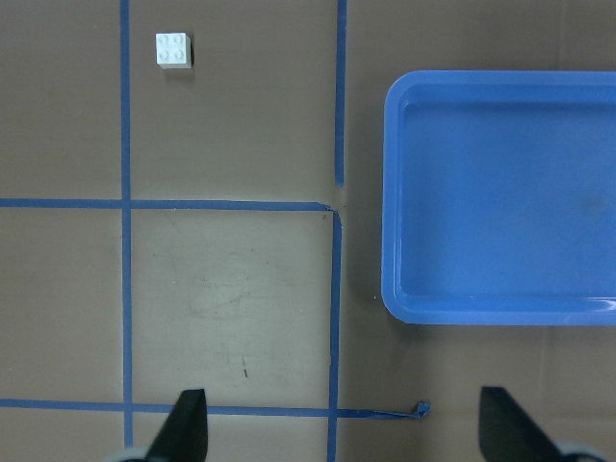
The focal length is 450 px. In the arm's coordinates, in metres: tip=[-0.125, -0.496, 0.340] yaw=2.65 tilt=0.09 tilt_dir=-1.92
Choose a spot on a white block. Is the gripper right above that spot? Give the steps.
White block: pixel (171, 45)
Where the gripper would land: (328, 274)
Gap right in the picture: about -0.163 m
Gap up in the picture: about 0.253 m
Picture right, in the arm's axes = (cos(yaw), sin(yaw)) = (cos(2.65), sin(2.65)) = (-0.882, 0.472)
Picture up, in the arm's axes = (-sin(yaw), cos(yaw)) = (-0.472, -0.882)
Move = gap right * picture right + gap up * picture up = -0.163 * (-0.882, 0.472) + 0.253 * (-0.472, -0.882) = (0.024, -0.300) m
New position = tip + move = (-0.125, -0.496) + (0.024, -0.300) = (-0.101, -0.796) m
Length of the move = sqrt(0.024^2 + (-0.300)^2) = 0.301 m
Lined up (within 0.02 m)? 0.301 >= 0.02, so no
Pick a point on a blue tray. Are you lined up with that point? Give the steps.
Blue tray: pixel (499, 182)
Where the gripper would land: (328, 274)
Gap right in the picture: about 0.192 m
Gap up in the picture: about 0.099 m
Picture right, in the arm's axes = (cos(yaw), sin(yaw)) = (cos(2.65), sin(2.65)) = (-0.882, 0.472)
Picture up, in the arm's axes = (-sin(yaw), cos(yaw)) = (-0.472, -0.882)
Move = gap right * picture right + gap up * picture up = 0.192 * (-0.882, 0.472) + 0.099 * (-0.472, -0.882) = (-0.216, 0.003) m
New position = tip + move = (-0.125, -0.496) + (-0.216, 0.003) = (-0.341, -0.493) m
Length of the move = sqrt((-0.216)^2 + 0.003^2) = 0.216 m
Lined up (within 0.02 m)? 0.216 >= 0.02, so no
